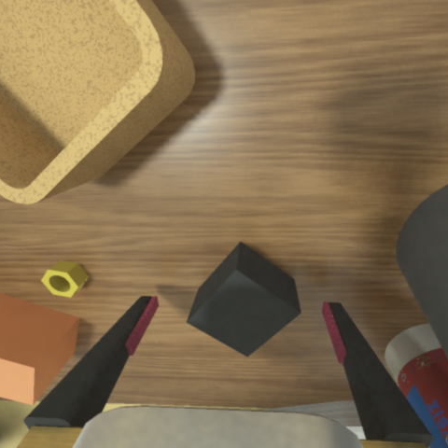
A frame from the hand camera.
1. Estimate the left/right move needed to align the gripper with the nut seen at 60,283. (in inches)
left by 3.8 inches
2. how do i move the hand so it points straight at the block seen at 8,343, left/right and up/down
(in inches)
left by 4.5 inches; down by 0.7 inches
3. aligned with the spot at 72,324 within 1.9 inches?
no
